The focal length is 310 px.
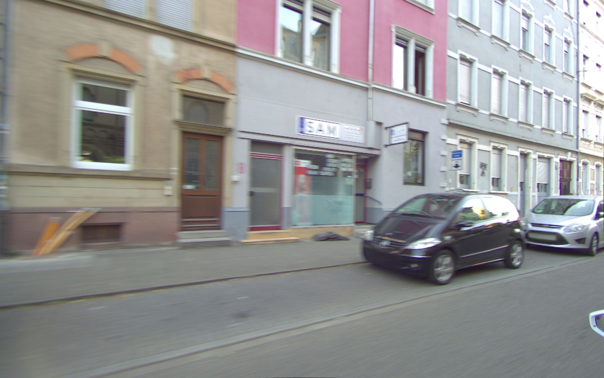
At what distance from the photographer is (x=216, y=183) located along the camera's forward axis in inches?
327

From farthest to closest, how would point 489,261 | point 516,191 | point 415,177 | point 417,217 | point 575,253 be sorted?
1. point 516,191
2. point 415,177
3. point 575,253
4. point 489,261
5. point 417,217

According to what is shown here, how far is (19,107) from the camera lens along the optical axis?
609 cm

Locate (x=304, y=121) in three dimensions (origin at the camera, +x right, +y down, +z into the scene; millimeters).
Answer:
(11, -2045, 9437)

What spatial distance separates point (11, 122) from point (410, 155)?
12971mm

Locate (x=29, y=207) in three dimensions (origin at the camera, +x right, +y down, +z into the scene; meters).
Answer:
(-5.46, 0.31, 6.15)

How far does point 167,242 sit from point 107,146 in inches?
232

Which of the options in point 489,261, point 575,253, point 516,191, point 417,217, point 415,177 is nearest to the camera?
point 417,217

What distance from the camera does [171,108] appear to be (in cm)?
750

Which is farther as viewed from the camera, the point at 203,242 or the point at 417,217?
the point at 203,242

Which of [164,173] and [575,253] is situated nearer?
[164,173]

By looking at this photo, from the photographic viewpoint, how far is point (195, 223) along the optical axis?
8.01 m

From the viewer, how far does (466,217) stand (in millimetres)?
6503

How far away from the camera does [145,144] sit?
7262mm

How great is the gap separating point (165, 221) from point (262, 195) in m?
2.69

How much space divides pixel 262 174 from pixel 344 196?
301 centimetres

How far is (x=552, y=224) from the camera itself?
338 inches

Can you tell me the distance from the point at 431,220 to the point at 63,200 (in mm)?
7358

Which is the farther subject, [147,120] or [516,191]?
[516,191]

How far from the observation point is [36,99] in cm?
622

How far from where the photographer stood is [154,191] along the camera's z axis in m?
7.34

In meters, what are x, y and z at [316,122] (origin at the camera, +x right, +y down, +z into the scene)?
(0.38, -2.08, 9.67)

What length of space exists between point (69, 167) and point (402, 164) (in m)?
10.9
